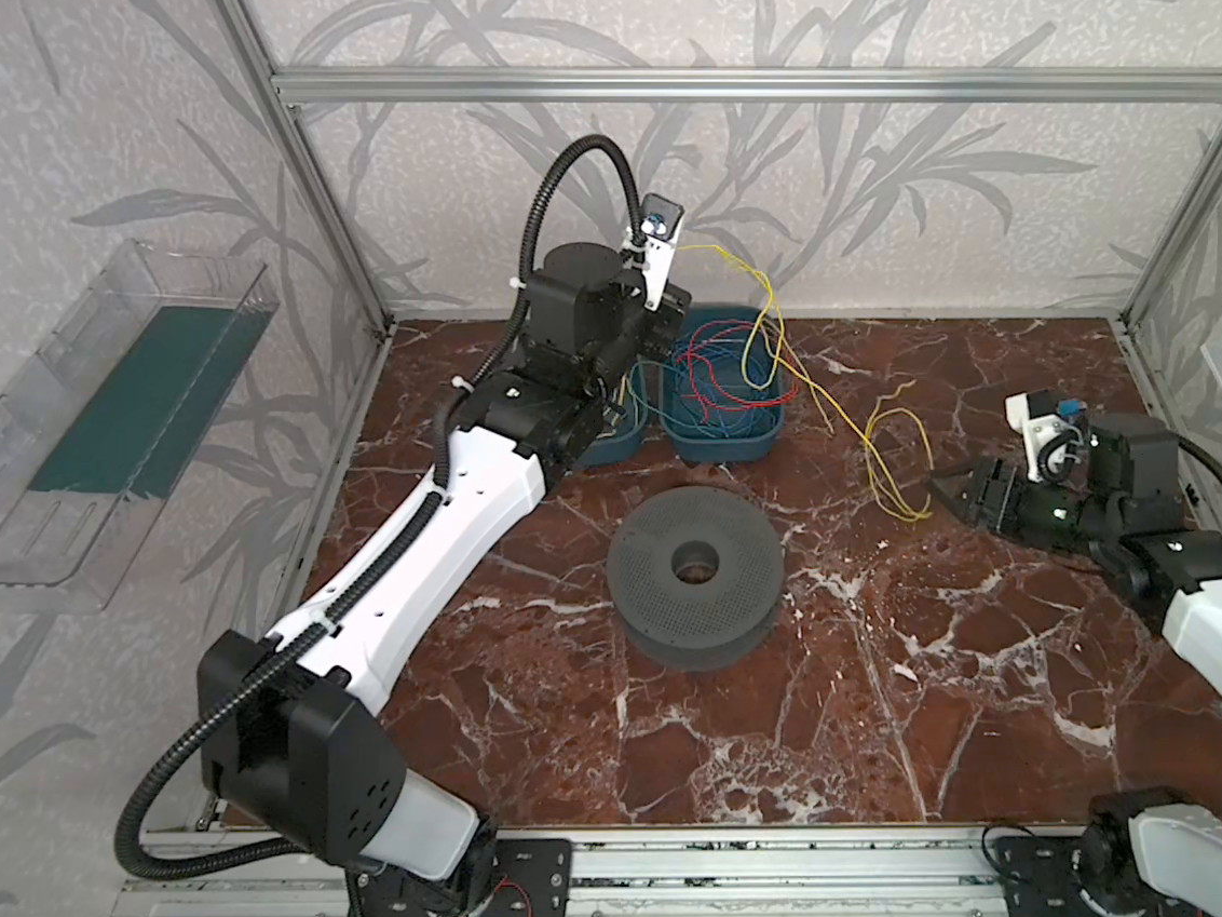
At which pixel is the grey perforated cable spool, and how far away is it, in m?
(695, 572), 0.959 m
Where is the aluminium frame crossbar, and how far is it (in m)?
(298, 85), 0.953 m
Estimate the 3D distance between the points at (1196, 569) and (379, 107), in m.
1.010
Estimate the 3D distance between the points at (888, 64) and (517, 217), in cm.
54.7
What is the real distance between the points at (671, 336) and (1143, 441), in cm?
38.9
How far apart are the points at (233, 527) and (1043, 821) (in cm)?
94.2
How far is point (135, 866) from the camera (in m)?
0.398
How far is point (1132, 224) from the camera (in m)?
1.157
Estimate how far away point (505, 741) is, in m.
0.839
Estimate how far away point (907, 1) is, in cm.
91.6
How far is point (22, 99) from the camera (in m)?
0.648
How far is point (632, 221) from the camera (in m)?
0.621
